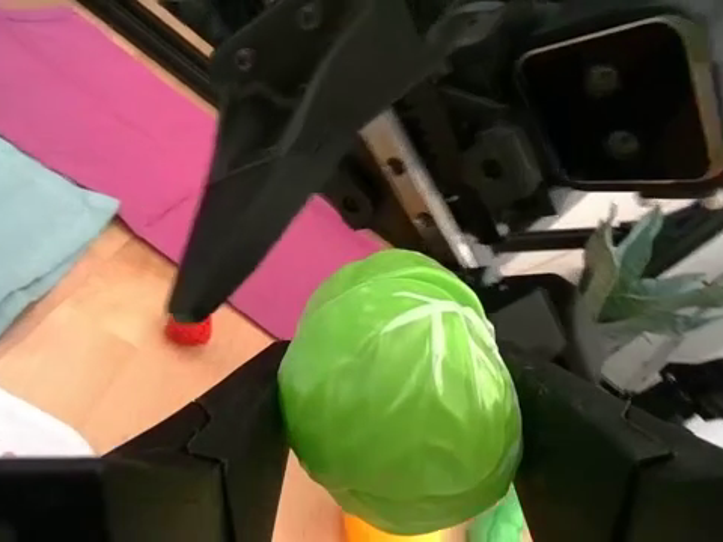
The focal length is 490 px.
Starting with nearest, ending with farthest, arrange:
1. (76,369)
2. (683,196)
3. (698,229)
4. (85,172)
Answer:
(683,196) → (76,369) → (85,172) → (698,229)

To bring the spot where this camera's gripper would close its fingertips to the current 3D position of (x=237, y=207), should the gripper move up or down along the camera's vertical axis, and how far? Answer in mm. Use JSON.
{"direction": "up", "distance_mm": 34}

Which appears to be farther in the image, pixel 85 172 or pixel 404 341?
pixel 85 172

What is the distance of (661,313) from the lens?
19.17 inches

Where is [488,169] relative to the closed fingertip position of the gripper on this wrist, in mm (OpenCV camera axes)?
(33, -50, 36)

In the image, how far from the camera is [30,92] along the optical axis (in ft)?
1.134

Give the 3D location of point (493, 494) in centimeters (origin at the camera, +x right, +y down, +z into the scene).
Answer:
(2.1, 3.6, 8.0)

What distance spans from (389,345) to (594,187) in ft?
0.337

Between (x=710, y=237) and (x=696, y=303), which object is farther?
(x=710, y=237)

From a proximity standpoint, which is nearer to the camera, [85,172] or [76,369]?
[76,369]

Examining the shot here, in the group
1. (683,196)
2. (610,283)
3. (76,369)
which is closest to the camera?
(683,196)

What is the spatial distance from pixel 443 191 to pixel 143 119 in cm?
36.6

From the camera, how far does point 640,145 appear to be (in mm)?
129

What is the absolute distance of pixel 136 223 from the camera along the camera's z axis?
33.1cm

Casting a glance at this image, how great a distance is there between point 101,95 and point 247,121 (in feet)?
1.176

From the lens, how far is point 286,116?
0.395ft

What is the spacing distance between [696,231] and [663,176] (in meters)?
0.549

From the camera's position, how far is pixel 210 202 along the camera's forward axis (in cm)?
11.0

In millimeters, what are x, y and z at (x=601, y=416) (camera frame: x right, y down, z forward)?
(34, 21, 70)

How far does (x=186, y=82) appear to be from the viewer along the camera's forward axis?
1.772 feet

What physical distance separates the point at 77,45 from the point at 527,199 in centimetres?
46.0

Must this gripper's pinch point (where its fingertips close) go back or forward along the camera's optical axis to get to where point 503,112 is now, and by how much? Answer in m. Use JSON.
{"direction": "forward", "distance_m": 0.029}

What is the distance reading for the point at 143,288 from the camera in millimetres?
300

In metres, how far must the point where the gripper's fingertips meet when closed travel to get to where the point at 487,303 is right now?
0.059

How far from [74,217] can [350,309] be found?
27.7 cm

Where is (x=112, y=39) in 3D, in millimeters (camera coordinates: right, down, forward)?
(-259, -240, 490)

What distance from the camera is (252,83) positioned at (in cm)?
12.6
